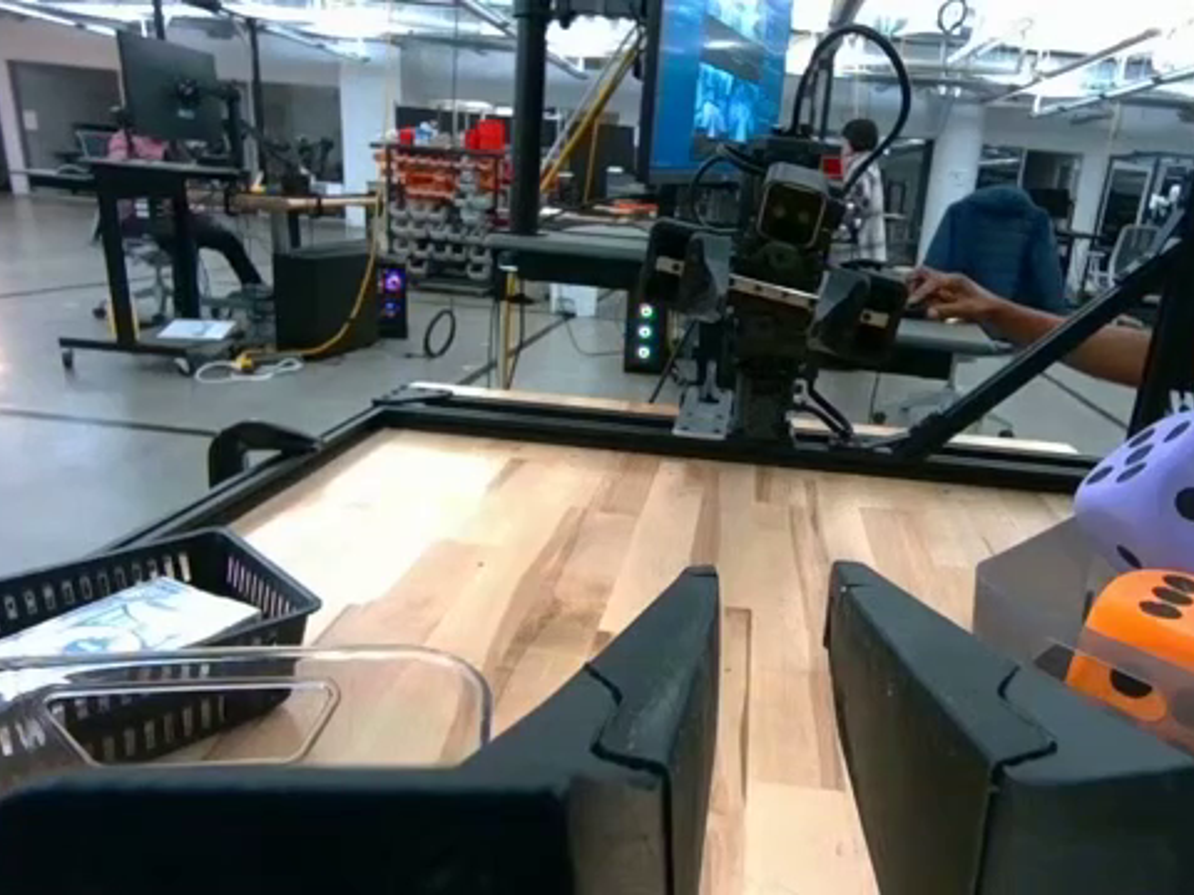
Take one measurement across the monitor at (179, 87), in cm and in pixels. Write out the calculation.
Real span ≈ 42.9 cm
Endpoints: (125, 90), (220, 85)
Apparent span = √((220 - 125)² + (90 - 85)²) = 95 px
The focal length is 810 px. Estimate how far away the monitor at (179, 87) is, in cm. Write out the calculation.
Depth = focal length · real span / apparent span = 810 · 42.9 / 95 = 365.8 cm
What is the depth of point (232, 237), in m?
4.148
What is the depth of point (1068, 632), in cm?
36.2
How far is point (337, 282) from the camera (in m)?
4.345
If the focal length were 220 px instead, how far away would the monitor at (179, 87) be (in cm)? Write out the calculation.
Depth = focal length · real span / apparent span = 220 · 42.9 / 95 = 99.3 cm
